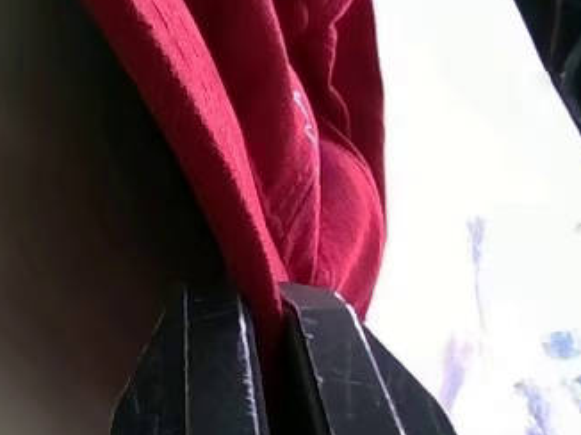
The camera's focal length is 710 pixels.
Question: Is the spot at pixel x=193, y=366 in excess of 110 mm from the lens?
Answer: no

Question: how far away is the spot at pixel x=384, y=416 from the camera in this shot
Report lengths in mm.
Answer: 68 mm

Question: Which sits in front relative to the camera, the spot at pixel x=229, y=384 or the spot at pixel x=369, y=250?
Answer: the spot at pixel x=229, y=384

